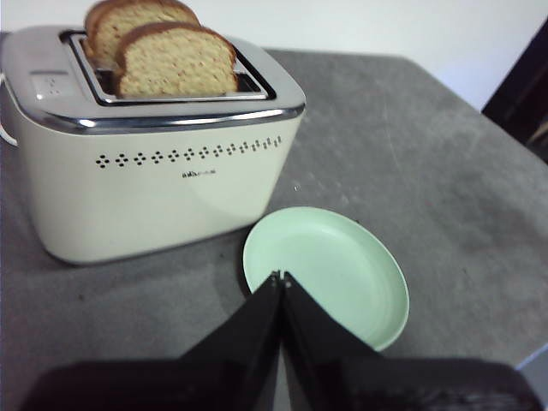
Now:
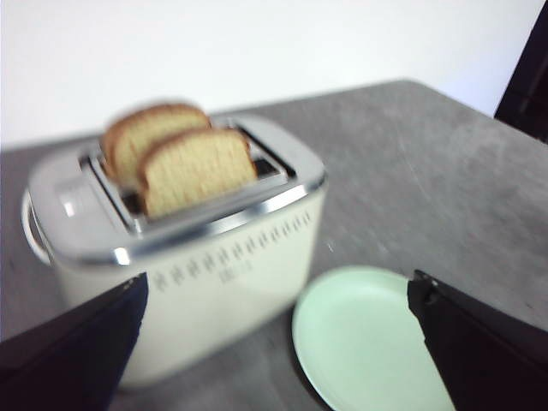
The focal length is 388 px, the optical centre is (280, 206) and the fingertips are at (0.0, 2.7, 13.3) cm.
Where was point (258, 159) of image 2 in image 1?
[241, 73]
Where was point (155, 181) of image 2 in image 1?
[133, 63]
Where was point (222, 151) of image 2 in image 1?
[206, 53]
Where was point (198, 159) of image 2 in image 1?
[181, 53]
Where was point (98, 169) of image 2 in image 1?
[77, 44]
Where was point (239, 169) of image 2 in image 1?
[220, 75]
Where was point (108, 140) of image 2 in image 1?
[92, 18]
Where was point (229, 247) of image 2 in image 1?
[196, 146]
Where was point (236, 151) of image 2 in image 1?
[221, 56]
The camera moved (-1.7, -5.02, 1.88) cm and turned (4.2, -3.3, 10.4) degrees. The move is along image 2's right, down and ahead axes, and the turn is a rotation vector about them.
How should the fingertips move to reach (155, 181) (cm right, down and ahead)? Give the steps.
Match in image 1: (133, 63)
Lens distortion: small
Corrected for the turn = (133, 63) rotated by (-4.2, 3.3, -10.4) degrees = (141, 122)
Shift in y = 122 - 181 = -59 px
Pixels from centre = 122 - 206 = -84 px
Depth = (focal length × move down - pixels from centre × move ahead) / shift = (388 × (-5.02) - (-84) × 1.88) / (-59) = (-1947.76 - (-157.92)) / (-59) = -1789.84 / (-59) = 30.3 cm
Right of the camera = (x - centre x) × depth / focal length = (155 - 280) × 30.3 / 388 = -9.8 cm
Down from the camera = (y - centre y) × depth / focal length = (181 - 206) × 30.3 / 388 = -2.0 cm
Offset = (right, down, depth) - fingertips = (-9.8, -2.0, 30.3) - (0.0, 2.7, 13.3) = (-9.8, -4.7, 17.0) cm
If I closed now, would that point be between the fingertips? no
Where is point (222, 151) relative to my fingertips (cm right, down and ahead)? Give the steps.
Match in image 1: (206, 53)
Lens distortion: small
Corrected for the turn = (206, 53) rotated by (-4.2, 3.3, -10.4) degrees = (207, 99)
Shift in y = 99 - 151 = -52 px
Pixels from centre = 99 - 206 = -107 px
Depth = (focal length × move down - pixels from centre × move ahead) / shift = (388 × (-5.02) - (-107) × 1.88) / (-52) = (-1947.76 - (-201.16)) / (-52) = -1746.6 / (-52) = 33.6 cm
Right of the camera = (x - centre x) × depth / focal length = (222 - 280) × 33.6 / 388 = -5.0 cm
Down from the camera = (y - centre y) × depth / focal length = (151 - 206) × 33.6 / 388 = -4.8 cm
Offset = (right, down, depth) - fingertips = (-5.0, -4.8, 33.6) - (0.0, 2.7, 13.3) = (-5.0, -7.5, 20.3) cm
If I closed now, would that point be between the fingertips? no
